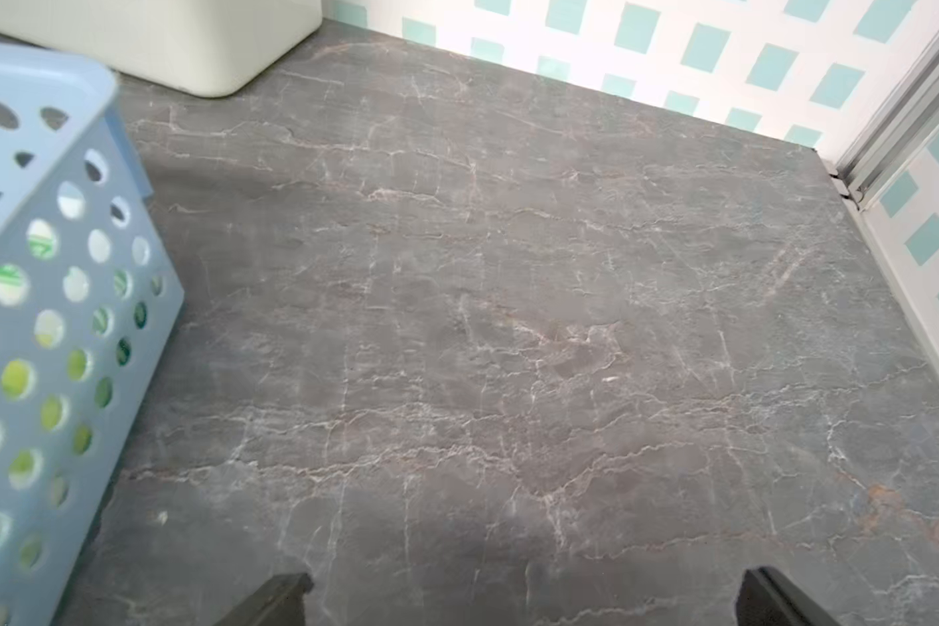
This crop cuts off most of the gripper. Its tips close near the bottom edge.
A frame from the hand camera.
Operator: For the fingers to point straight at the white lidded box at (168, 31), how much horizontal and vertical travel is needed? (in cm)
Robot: 19.4 centimeters to the left, 12.7 centimeters up
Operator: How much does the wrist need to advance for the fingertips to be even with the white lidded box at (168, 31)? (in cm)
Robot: roughly 22.6 centimeters
